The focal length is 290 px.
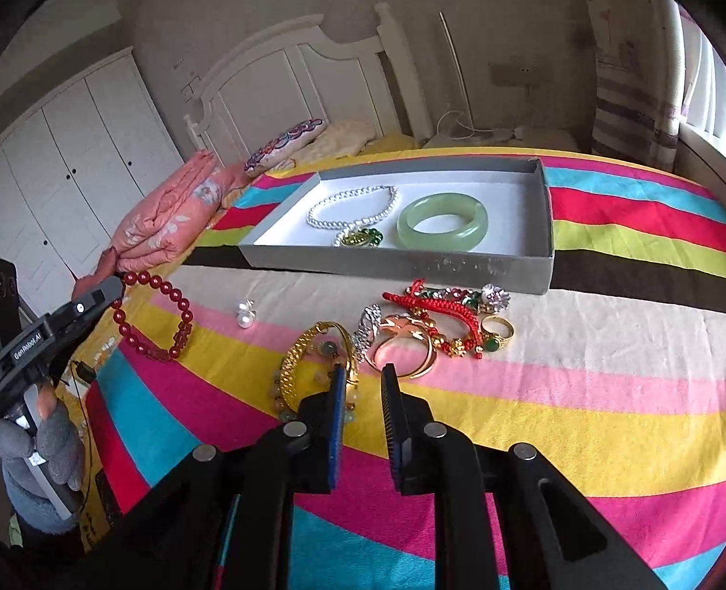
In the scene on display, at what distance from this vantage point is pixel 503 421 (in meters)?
0.125

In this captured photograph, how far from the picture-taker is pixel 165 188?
95.2 cm

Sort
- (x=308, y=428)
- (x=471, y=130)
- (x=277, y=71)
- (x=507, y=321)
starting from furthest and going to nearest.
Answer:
(x=277, y=71)
(x=471, y=130)
(x=507, y=321)
(x=308, y=428)

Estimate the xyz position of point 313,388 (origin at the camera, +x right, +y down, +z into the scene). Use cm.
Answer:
(-3.0, 5.6, 16.8)

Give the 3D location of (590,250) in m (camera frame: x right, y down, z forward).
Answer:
(0.181, -0.037, 0.178)

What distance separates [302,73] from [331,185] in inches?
40.34

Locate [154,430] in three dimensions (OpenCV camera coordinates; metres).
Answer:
(-0.183, 0.118, 0.186)

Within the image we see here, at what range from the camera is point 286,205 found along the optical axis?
34.4 centimetres

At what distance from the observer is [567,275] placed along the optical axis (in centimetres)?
17.2

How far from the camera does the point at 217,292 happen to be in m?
0.306

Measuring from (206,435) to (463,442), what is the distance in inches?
7.22

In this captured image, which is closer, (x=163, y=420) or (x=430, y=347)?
(x=430, y=347)

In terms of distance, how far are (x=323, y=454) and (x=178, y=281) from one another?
411 millimetres

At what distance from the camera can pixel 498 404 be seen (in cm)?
13.3

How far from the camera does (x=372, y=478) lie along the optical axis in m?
0.126

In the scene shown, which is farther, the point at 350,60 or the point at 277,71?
the point at 277,71

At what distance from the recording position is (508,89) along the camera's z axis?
2.388 ft

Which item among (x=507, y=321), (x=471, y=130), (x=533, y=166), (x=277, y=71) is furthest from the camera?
(x=277, y=71)

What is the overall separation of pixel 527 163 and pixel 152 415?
44.6 centimetres

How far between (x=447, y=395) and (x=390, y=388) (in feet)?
0.194

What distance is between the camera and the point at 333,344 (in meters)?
0.182

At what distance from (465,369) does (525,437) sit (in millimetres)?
53

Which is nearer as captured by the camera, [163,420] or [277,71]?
[163,420]
